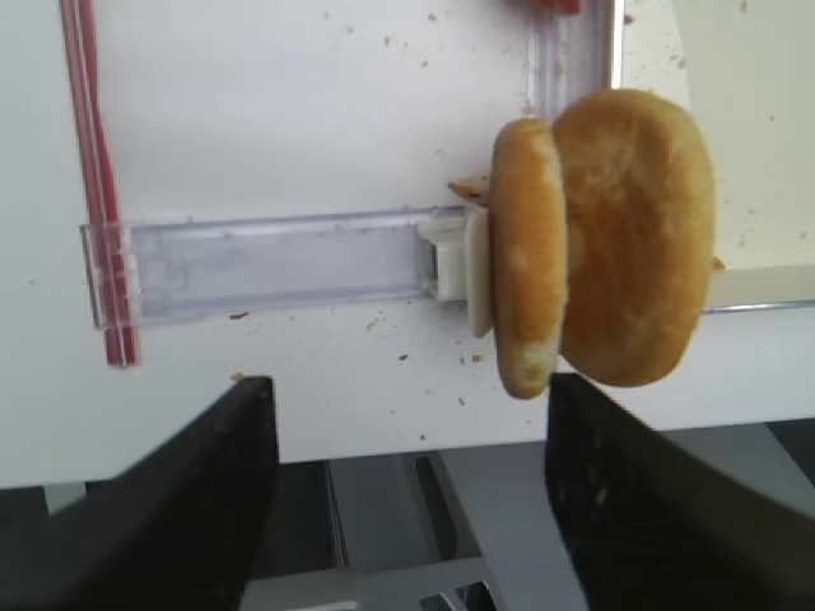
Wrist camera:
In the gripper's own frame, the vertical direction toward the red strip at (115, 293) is down.
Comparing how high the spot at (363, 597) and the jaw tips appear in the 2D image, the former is lower.
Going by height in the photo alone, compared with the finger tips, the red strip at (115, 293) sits higher.
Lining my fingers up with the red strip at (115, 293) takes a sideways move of 11.1 centimeters left.
